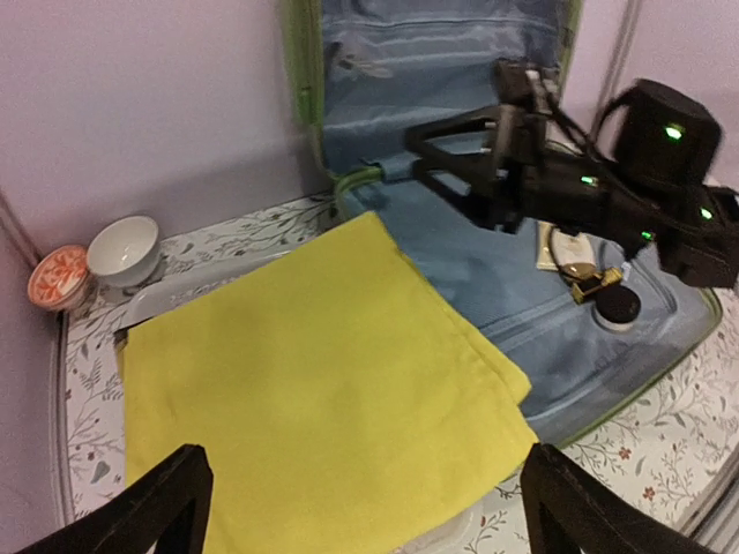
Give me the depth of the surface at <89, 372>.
It's about 0.428 m away.
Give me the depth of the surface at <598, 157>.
It's about 0.239 m away.
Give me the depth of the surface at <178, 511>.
It's about 0.073 m away.
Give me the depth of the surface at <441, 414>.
It's about 0.265 m away.
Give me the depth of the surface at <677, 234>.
It's about 0.222 m away.
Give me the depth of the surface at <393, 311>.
It's about 0.319 m away.
